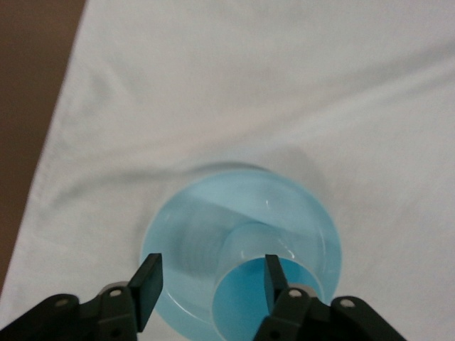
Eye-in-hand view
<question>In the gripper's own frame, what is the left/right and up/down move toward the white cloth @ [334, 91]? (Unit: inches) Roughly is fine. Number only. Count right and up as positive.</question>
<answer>(4, 5)</answer>
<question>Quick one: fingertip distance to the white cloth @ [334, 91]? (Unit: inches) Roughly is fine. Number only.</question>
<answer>7</answer>
